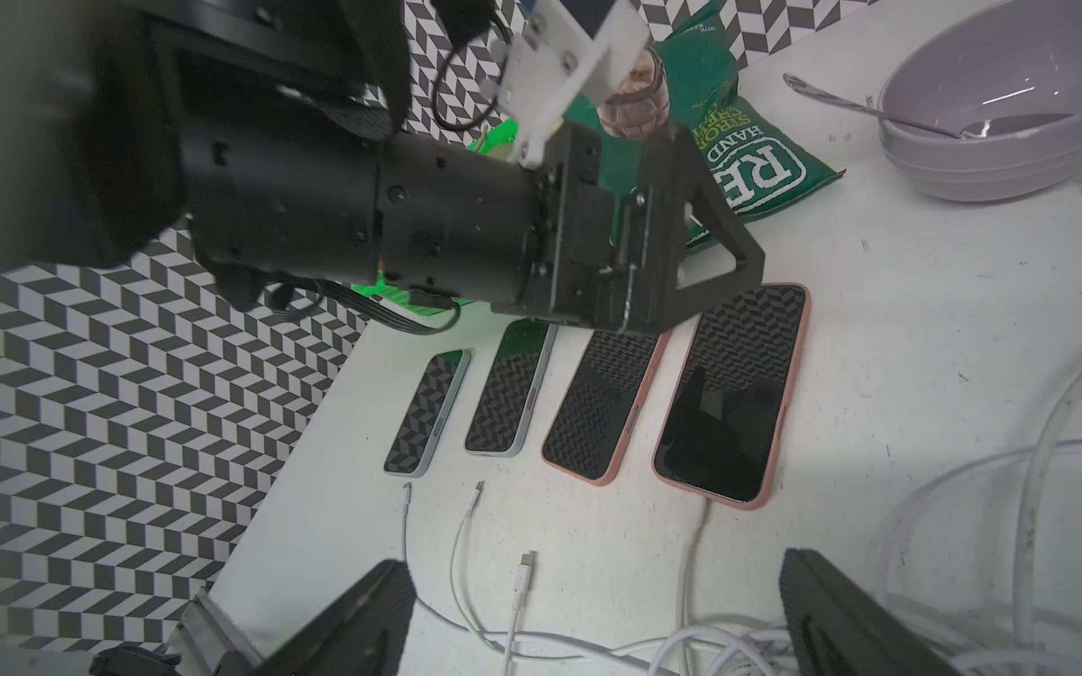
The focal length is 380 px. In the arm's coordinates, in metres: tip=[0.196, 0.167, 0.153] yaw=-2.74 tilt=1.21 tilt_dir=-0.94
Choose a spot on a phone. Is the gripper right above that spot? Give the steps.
Phone: pixel (733, 398)
Where the gripper would land: (711, 622)
Offset right in the picture ≈ 0.043 m
Offset up in the picture ≈ 0.106 m
Picture right, in the arm's axes = (cos(yaw), sin(yaw)) = (cos(-2.74), sin(-2.74)) = (-0.920, -0.391)
Picture up, in the arm's axes = (-sin(yaw), cos(yaw)) = (0.391, -0.920)
Move = offset right × picture right + offset up × picture up = 0.043 × (-0.920, -0.391) + 0.106 × (0.391, -0.920) = (0.002, -0.114) m
New position = tip + move = (0.196, 0.167) + (0.002, -0.114) = (0.198, 0.053) m
Length of the move = √(0.002² + (-0.114)²) = 0.114 m
Lined up (within 0.02 m)? 0.114 ≥ 0.02, so no
